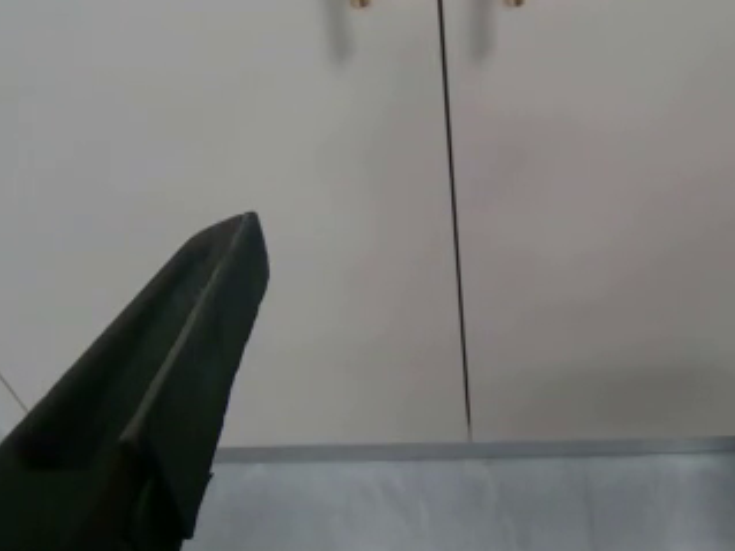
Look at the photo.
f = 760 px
**Question:** How far does the camera sit from the point at x=256, y=81? Round it.
**Answer:** 0.46 m

**Question:** Is the point at x=438, y=459 less than 1.4 m from the camera?
**Answer:** yes

**Question:** Which object has the greater depth, the point at x=56, y=268 or the point at x=558, y=162?
**Answer:** the point at x=56, y=268

**Question:** what depth is the point at x=614, y=296 at
Round it.
**Answer:** 0.57 m

**Question:** which one is more distant the point at x=392, y=185 or the point at x=296, y=303
**Answer:** the point at x=296, y=303

